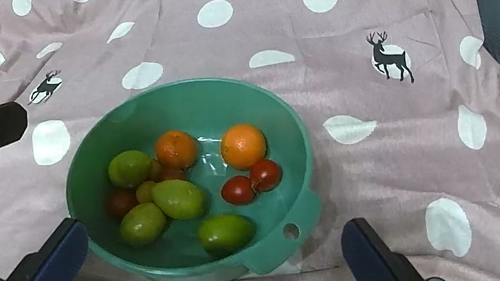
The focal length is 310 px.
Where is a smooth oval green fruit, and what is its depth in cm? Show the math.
Position in the image: (179, 198)
Opposite edges: (153, 199), (204, 199)
Span in pixels = 204 − 153 = 51 px
Real span ≈ 4.6 cm
Depth = focal length × real span / span in pixels = 310 × 4.6 / 51 = 28.0 cm
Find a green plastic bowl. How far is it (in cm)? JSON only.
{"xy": [201, 106], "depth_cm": 32.6}
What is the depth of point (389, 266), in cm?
7.5
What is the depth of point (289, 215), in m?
0.187
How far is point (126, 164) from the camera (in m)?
0.282
